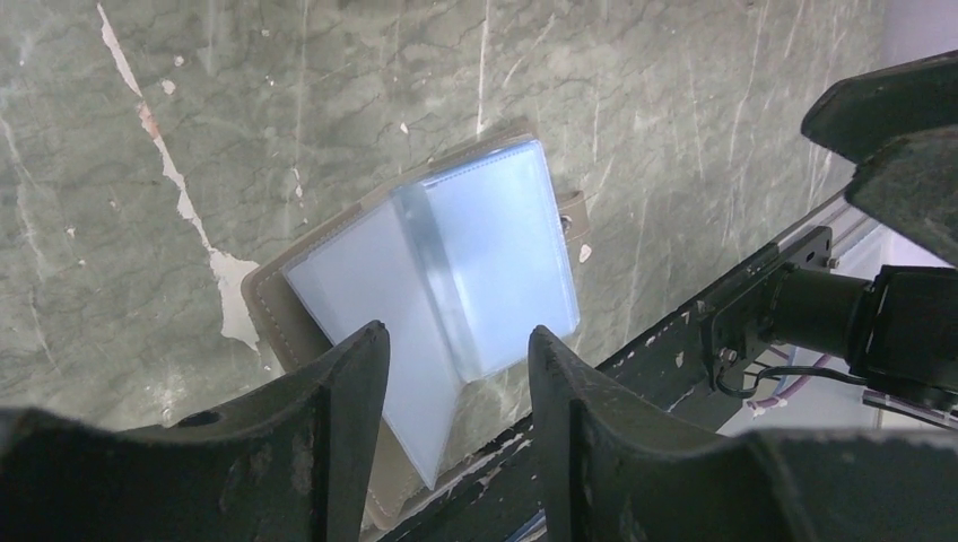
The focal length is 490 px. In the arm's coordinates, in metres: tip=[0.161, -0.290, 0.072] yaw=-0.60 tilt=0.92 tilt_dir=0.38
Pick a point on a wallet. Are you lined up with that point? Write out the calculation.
Wallet: pixel (400, 243)
Where the gripper would land if it went straight down: (393, 304)
Gap right in the picture ≈ 0.007 m
Gap up in the picture ≈ 0.023 m
Picture right, in the arm's axes = (cos(yaw), sin(yaw)) = (cos(-0.60), sin(-0.60)) = (0.825, -0.565)
Picture up, in the arm's axes = (-sin(yaw), cos(yaw)) = (0.565, 0.825)
Move = gap right × picture right + gap up × picture up = 0.007 × (0.825, -0.565) + 0.023 × (0.565, 0.825) = (0.019, 0.015) m
Goal = tip + move = (0.161, -0.290) + (0.019, 0.015) = (0.180, -0.275) m
Length of the move = √(0.019² + 0.015²) = 0.024 m
Lined up (within 0.02 m)? 0.024 ≥ 0.02, so no
